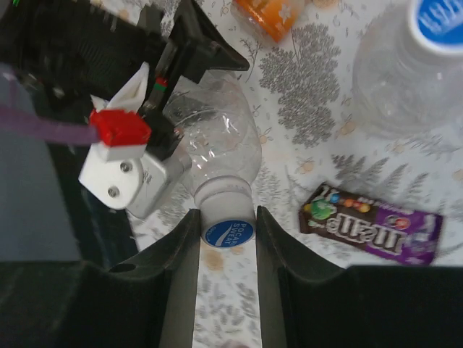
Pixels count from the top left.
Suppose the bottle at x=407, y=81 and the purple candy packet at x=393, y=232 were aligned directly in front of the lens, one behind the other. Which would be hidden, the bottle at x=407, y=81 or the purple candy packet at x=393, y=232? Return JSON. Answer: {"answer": "the purple candy packet"}
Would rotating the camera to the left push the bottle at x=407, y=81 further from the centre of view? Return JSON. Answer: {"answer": "yes"}
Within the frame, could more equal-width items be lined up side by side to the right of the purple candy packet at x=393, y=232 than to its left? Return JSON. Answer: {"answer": "no"}
